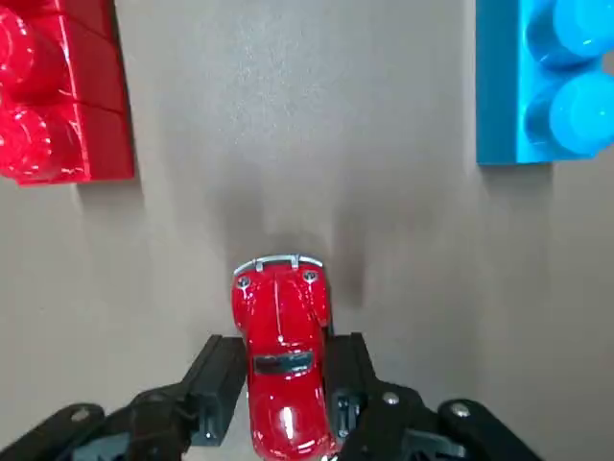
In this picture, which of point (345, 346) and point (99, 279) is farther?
point (99, 279)

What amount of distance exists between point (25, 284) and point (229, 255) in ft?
0.360

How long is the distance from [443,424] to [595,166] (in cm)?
15.9

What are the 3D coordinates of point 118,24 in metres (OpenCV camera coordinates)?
(-0.089, -0.098, 0.171)

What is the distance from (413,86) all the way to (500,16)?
0.042 m

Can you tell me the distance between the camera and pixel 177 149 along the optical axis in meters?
0.180

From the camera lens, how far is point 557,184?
0.181m

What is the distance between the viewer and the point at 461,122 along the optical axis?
0.176 metres

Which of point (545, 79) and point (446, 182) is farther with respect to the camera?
point (446, 182)

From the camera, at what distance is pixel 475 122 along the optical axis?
0.579 ft

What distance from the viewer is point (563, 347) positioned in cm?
19.5

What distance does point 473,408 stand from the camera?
3.68 inches

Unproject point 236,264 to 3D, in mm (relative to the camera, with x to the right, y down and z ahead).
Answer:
(-37, 15, 189)

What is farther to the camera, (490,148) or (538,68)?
(490,148)

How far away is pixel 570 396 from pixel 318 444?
15.0cm

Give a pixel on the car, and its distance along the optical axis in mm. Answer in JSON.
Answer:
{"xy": [279, 337], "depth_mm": 143}

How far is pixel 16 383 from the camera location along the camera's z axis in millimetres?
202

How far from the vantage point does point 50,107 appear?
0.139 metres
